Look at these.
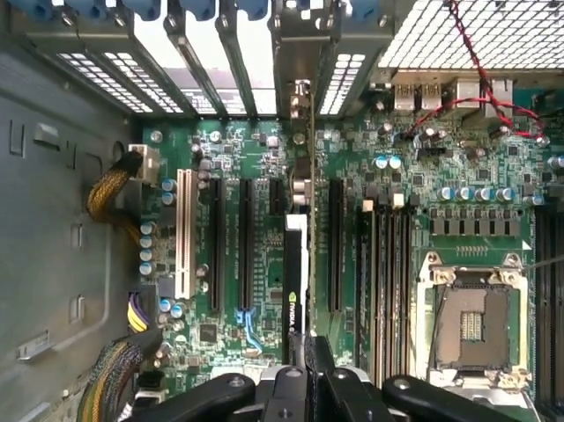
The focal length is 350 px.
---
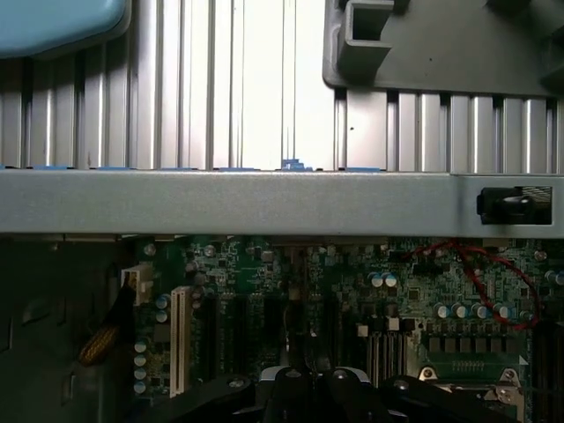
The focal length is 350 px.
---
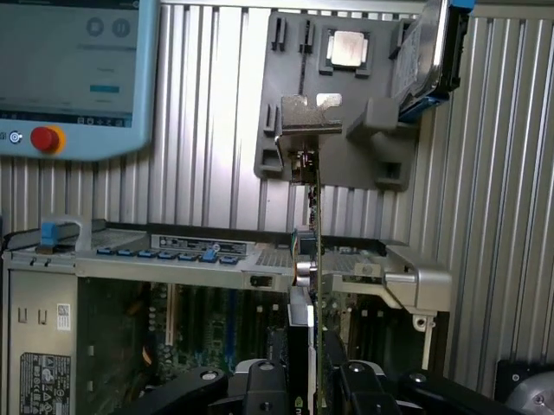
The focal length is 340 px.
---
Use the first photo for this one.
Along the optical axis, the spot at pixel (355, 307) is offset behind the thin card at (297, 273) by 7.0cm.
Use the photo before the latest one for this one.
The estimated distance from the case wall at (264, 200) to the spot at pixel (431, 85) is 22.4cm.
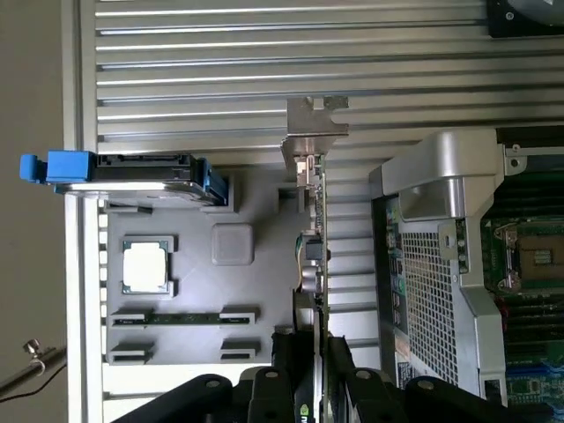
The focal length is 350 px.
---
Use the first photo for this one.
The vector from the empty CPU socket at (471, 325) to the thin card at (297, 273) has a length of 14.9cm.
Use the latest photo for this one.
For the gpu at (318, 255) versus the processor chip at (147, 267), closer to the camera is the gpu.
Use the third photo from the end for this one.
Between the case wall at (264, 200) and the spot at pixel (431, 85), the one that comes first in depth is the case wall at (264, 200).
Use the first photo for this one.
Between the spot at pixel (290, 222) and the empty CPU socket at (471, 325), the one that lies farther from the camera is the empty CPU socket at (471, 325).
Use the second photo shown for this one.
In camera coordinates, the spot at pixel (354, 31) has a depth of 23.6cm.
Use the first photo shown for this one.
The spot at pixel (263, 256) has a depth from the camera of 24.0cm.
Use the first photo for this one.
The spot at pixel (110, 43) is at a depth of 13.9cm.
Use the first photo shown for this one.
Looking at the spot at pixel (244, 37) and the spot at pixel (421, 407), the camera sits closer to the spot at pixel (421, 407).
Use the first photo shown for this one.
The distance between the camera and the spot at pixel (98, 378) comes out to 16.1cm.
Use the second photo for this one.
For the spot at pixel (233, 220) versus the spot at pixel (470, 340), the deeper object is the spot at pixel (470, 340).
